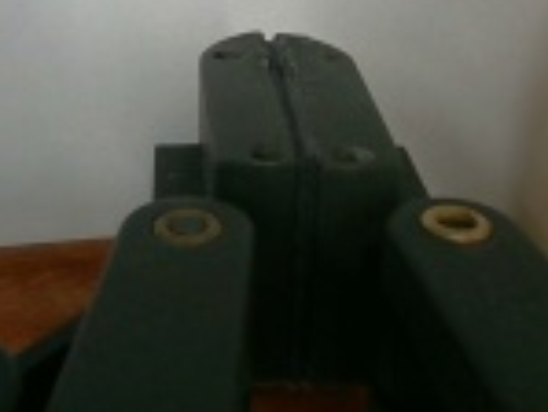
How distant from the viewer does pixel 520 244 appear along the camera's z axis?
0.073 m

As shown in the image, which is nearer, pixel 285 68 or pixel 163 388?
pixel 163 388

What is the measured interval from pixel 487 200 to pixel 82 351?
85mm

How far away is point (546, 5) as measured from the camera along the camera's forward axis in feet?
0.429

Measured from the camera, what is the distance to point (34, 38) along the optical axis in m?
0.118

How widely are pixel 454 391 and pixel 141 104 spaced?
0.238 feet

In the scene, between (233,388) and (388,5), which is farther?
(388,5)

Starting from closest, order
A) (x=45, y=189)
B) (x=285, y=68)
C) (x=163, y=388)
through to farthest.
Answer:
(x=163, y=388)
(x=285, y=68)
(x=45, y=189)

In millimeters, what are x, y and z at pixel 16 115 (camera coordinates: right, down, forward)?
(-39, -14, 117)

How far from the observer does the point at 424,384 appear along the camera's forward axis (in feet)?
0.241

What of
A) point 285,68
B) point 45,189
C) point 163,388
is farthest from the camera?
point 45,189

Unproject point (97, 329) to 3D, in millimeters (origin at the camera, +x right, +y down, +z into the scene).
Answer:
(-13, 9, 60)

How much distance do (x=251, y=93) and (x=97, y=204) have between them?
0.038 meters

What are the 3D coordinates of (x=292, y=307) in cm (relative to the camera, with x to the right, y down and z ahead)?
(0.2, 1.0, 8.3)

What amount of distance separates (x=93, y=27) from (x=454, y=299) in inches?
3.02

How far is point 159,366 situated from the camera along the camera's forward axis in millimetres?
56

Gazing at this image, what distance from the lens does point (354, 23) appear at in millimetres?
126

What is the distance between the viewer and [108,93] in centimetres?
11.9

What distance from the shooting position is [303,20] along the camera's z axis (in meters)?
0.125

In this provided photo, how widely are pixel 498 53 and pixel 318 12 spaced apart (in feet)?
0.098

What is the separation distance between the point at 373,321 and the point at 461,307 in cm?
2.0

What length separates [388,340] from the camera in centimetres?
8.1
